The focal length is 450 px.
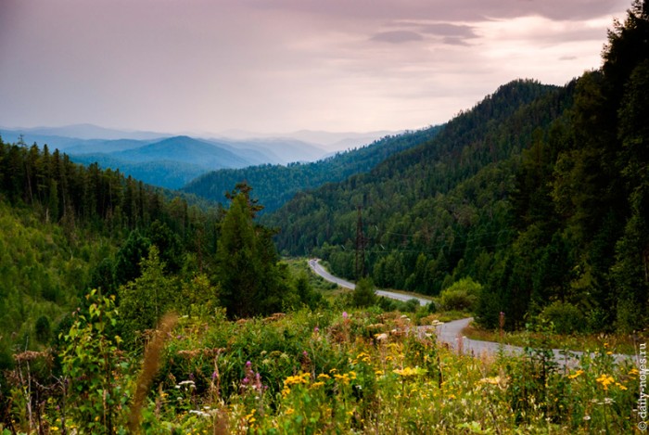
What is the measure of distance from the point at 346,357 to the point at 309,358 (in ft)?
2.20

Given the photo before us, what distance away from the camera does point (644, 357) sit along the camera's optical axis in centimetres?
575

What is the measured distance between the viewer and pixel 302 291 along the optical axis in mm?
49688

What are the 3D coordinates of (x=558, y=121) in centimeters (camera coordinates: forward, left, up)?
(4272, -2203, 907)

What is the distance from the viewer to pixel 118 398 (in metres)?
3.57

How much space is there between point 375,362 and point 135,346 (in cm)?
653

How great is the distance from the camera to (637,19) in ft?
63.0

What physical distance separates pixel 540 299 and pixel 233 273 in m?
20.0

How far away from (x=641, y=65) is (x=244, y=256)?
79.1 ft

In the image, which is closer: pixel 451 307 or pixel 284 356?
pixel 284 356

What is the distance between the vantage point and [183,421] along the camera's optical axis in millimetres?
5539

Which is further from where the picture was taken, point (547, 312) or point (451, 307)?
point (451, 307)

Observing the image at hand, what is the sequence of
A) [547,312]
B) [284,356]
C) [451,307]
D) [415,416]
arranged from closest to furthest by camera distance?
[415,416] → [284,356] → [547,312] → [451,307]

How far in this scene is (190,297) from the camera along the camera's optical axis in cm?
2691

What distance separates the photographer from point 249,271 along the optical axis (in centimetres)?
3152

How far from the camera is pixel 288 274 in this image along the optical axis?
154 ft

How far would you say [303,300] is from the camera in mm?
48250

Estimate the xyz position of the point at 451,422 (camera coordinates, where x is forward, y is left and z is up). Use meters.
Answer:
(4.55, -1.27, -2.05)

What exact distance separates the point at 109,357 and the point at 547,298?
29.4 m

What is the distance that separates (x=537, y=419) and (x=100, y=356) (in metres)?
4.15

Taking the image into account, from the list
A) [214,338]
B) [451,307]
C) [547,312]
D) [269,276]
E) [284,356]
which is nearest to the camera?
[284,356]

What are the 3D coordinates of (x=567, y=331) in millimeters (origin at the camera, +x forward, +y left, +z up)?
(21234, -11386, -5335)

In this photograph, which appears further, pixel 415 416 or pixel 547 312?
pixel 547 312
